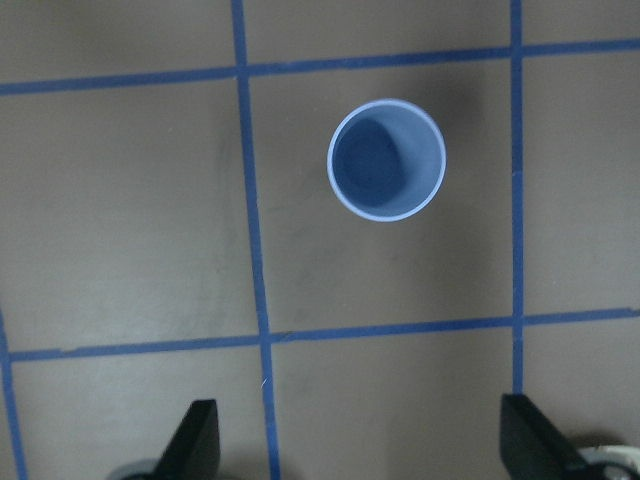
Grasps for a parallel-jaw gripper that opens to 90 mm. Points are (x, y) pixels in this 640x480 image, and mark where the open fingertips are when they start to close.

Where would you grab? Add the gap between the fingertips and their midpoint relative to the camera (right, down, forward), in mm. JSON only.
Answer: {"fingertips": [[375, 97], [385, 225]], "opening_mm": 90, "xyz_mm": [42, -55, 332]}

